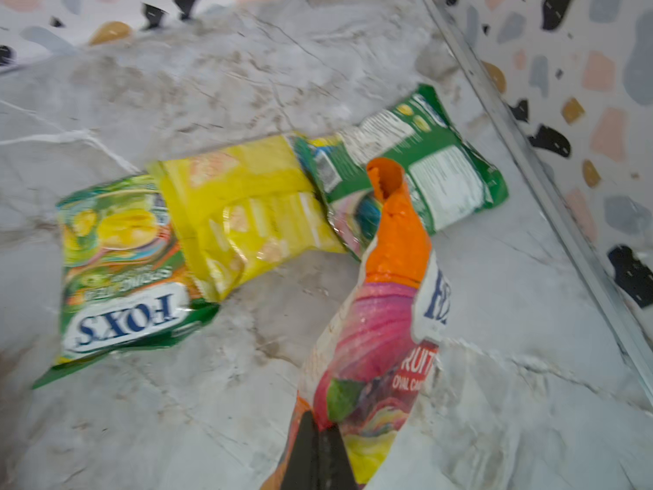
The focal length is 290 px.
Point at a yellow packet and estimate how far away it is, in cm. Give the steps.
Position in the image: (247, 214)
Edges: (178, 237), (309, 180)
Size in the image = √((309 - 178)² + (237 - 180)²) = 143 px
Real size ≈ 11.2 cm
Depth = focal length × real size / size in the image = 290 × 11.2 / 143 = 22.7 cm
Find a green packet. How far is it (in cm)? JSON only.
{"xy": [134, 303], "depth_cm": 22.8}
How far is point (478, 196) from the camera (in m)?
0.251
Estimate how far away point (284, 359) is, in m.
0.242
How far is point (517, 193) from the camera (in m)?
0.277
